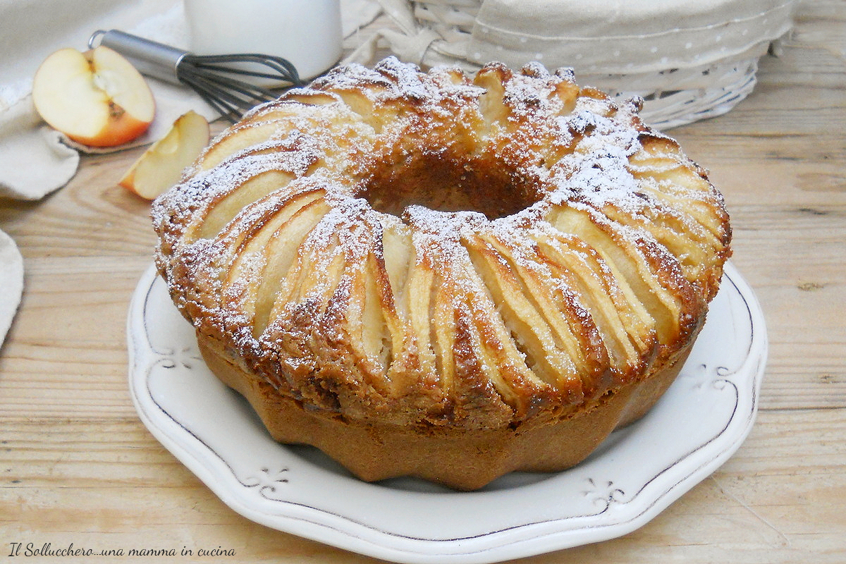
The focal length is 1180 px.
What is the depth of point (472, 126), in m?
0.511
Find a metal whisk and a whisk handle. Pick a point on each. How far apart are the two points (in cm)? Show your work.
Metal whisk: at (204, 70), depth ≈ 69.3 cm
Whisk handle: at (142, 53), depth ≈ 71.0 cm
Difference in the image plane ≈ 4.3 cm
Depth difference = 71.0 - 69.3 = 1.7 cm
Total distance = √(difference in the image plane² + depth difference²) = √(4.3² + 1.7²) = 4.6 cm
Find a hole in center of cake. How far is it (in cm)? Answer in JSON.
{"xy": [451, 186], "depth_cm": 52.0}
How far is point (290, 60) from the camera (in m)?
0.704
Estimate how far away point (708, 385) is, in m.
0.484
